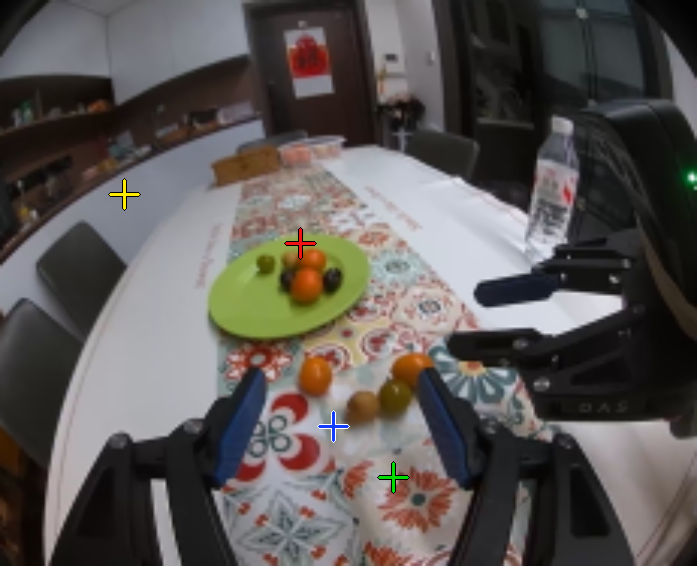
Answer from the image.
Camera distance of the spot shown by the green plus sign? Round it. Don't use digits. Seven inches.
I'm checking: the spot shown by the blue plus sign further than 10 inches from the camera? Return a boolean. False
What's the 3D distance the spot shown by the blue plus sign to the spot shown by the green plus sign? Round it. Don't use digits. Three inches.
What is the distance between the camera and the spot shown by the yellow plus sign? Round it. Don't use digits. Forty-five inches.
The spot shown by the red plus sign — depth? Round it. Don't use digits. Seventeen inches.
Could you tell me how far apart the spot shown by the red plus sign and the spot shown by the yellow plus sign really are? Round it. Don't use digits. Fifty-eight inches.
